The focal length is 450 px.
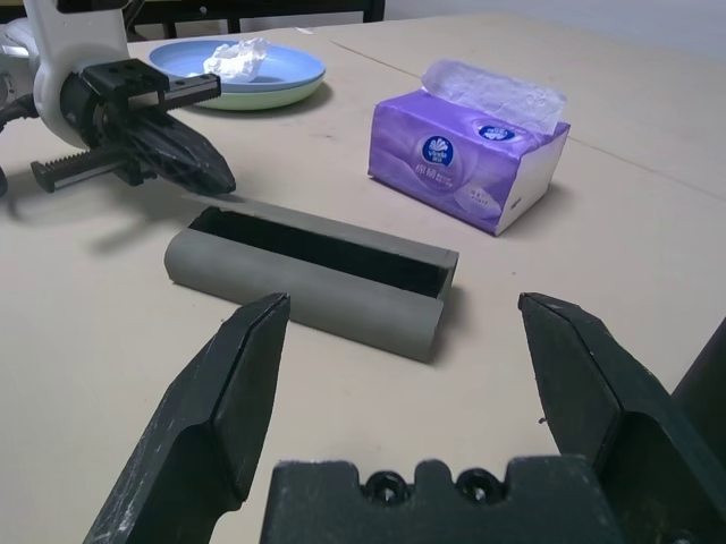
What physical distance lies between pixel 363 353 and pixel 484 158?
0.159 meters

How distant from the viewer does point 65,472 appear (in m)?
0.165

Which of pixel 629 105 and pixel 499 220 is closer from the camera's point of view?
pixel 499 220

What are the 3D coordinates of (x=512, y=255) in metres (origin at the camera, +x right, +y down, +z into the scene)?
(0.103, -0.010, 0.302)

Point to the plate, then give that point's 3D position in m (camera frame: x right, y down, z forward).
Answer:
[284,70], at (-0.092, -0.247, 0.554)

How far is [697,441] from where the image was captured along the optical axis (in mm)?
71

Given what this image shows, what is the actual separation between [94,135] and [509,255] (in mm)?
271

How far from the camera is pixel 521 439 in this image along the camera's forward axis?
19.3 cm

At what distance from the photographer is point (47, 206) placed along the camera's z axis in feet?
0.983

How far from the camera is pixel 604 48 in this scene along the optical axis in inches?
35.04

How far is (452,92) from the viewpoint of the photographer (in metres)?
0.346

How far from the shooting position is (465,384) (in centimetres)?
21.4

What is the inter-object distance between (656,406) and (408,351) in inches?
5.85

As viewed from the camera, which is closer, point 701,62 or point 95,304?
point 95,304

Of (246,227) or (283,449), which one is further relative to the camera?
(246,227)

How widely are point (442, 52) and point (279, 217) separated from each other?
2.034 feet

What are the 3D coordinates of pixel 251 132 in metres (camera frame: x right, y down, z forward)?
(-0.102, -0.132, 0.429)

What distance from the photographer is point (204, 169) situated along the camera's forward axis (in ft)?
0.847
